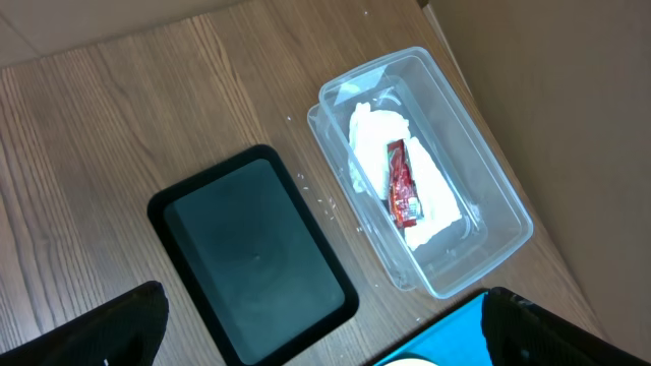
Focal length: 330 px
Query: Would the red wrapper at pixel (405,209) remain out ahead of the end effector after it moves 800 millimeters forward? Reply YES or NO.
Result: NO.
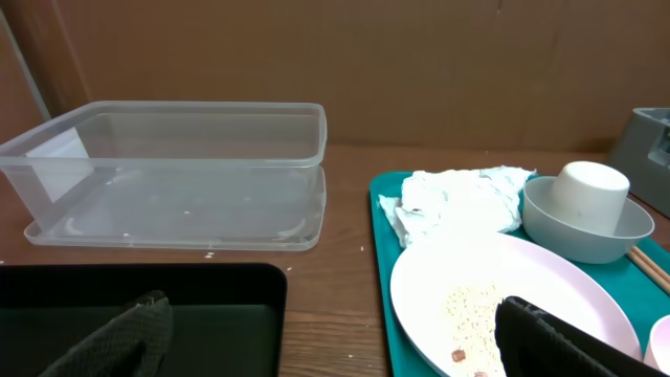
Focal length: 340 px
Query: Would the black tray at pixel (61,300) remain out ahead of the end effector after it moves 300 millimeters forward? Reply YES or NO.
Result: NO.
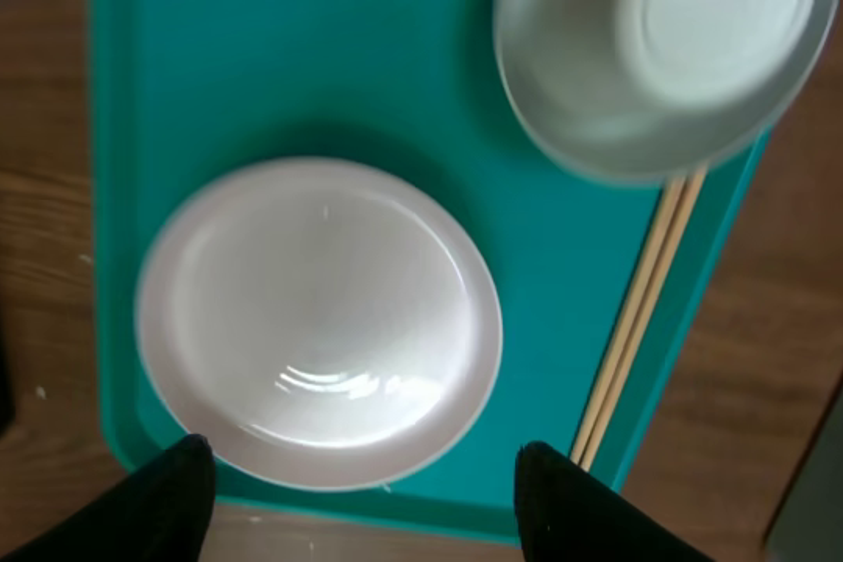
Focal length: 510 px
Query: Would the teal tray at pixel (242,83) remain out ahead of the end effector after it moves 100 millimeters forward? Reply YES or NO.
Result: YES.
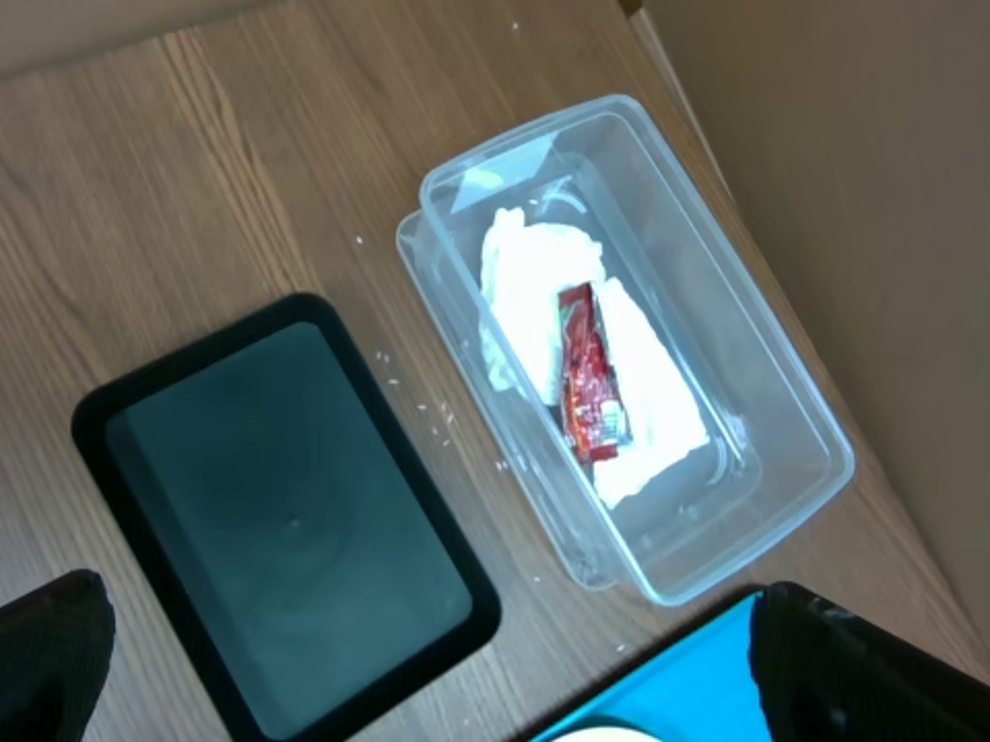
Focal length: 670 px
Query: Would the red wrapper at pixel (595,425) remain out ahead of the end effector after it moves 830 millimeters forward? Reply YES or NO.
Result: NO.
